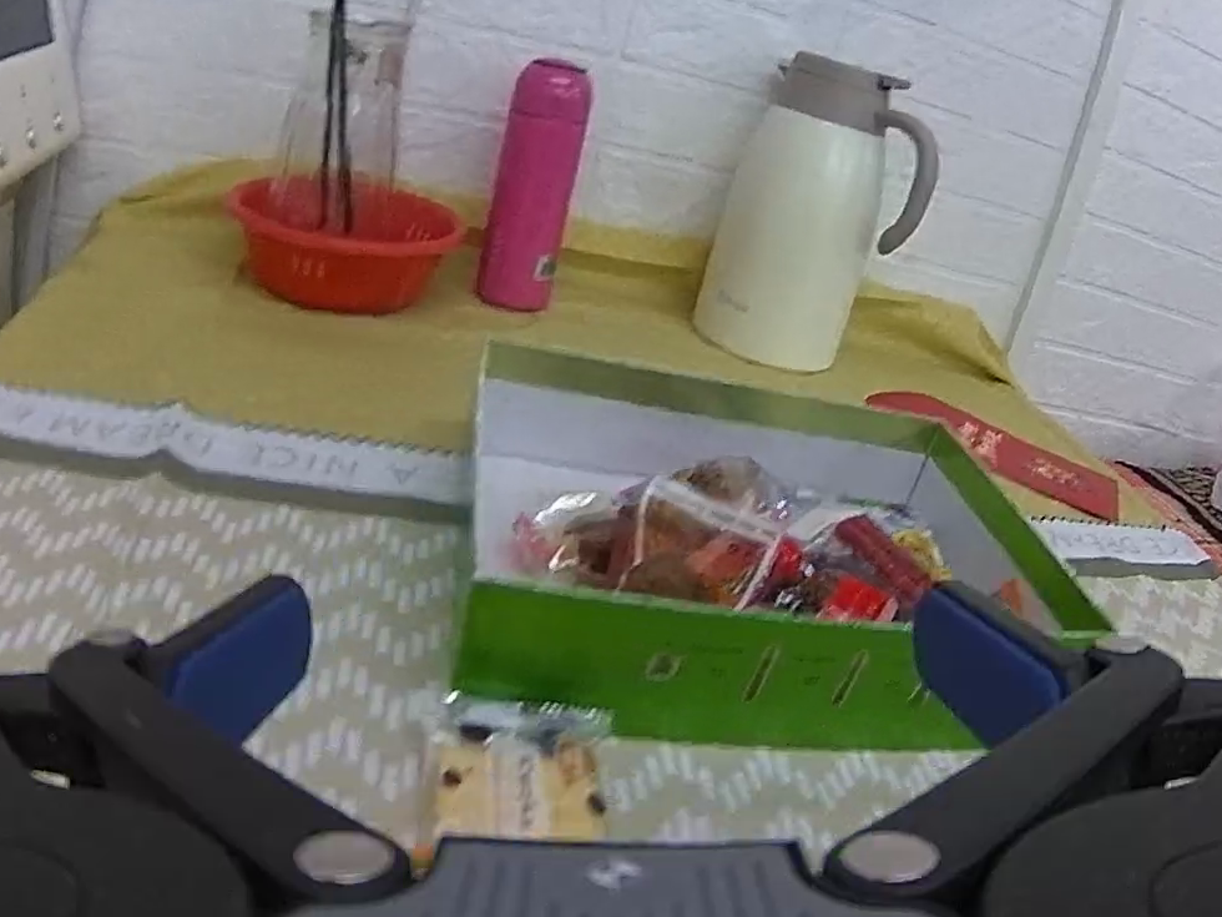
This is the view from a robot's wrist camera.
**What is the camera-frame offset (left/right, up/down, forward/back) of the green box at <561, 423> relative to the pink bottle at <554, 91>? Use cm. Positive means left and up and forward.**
(-1.9, -23.7, -18.0)

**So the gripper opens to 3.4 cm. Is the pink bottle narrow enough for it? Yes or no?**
no

